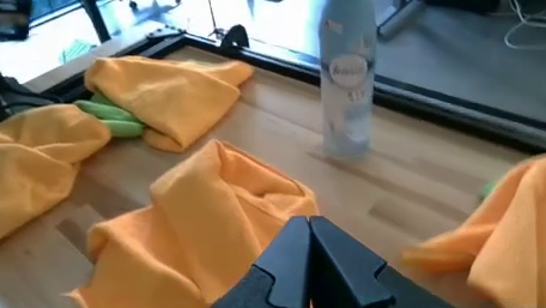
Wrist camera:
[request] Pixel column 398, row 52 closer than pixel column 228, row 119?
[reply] no
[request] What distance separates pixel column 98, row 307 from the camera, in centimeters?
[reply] 36.0
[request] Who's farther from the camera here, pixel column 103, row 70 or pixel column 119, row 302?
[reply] pixel column 103, row 70
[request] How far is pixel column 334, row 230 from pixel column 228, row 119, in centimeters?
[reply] 50.9
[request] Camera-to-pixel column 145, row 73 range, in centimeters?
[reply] 64.7
